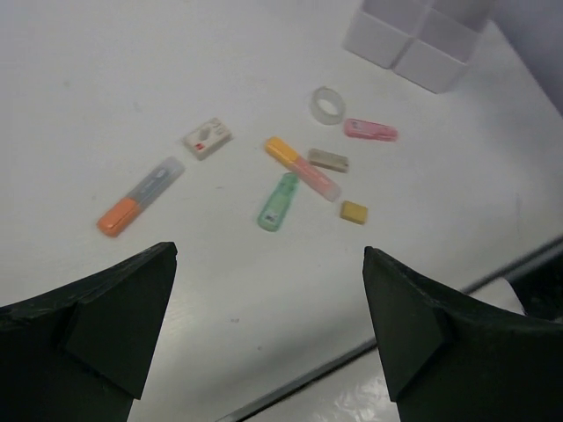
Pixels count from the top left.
**The green marker at pixel column 273, row 214 — how far ahead of the fingertips along the approach axis, in metres? A rough figure will do. Digits only.**
0.18

**how far ahead along the gripper direction is the small yellow eraser
Give it in metres. A rough figure will do. Digits only.**
0.21

**On which side, left or right, of the fingers is the orange marker at pixel column 161, row 178?**
left

